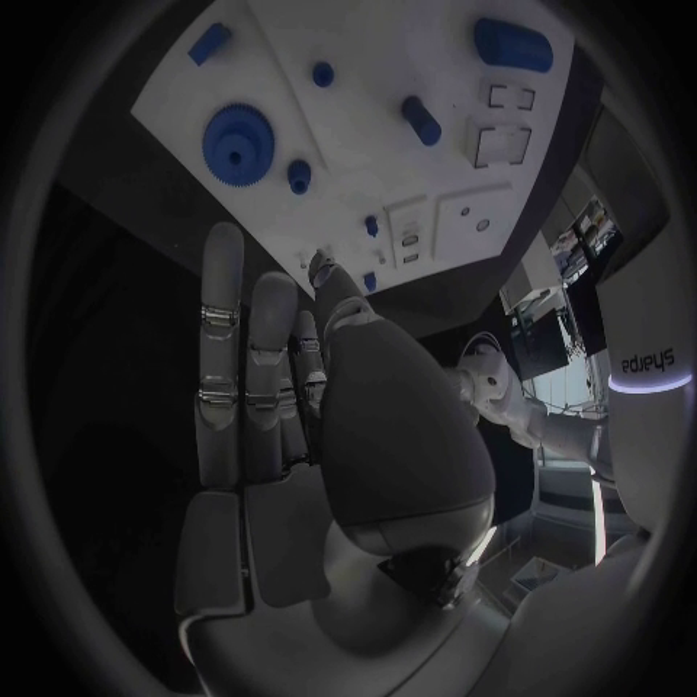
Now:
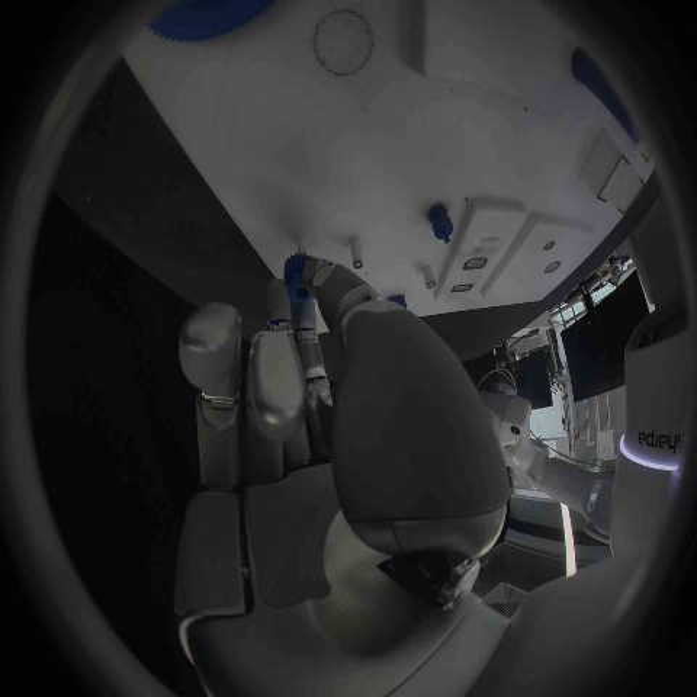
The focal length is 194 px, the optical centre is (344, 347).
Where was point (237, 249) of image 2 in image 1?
[267, 263]
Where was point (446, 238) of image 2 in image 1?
[374, 234]
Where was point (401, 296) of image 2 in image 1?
[372, 274]
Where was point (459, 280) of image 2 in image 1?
[405, 254]
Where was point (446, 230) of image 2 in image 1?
[374, 229]
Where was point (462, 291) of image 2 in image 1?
[413, 260]
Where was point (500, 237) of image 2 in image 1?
[417, 220]
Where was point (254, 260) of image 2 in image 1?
[277, 268]
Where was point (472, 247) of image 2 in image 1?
[401, 232]
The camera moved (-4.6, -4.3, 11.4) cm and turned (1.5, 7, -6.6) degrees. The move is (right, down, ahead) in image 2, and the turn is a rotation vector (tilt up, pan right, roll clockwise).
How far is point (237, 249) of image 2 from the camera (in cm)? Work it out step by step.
Match in image 1: (267, 263)
Lens distortion: too large to triangulate
Depth by eye ≈ 13.0 cm
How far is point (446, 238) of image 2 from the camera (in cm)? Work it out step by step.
Match in image 1: (374, 234)
Lens distortion: too large to triangulate
Depth by eye ≈ 11.0 cm
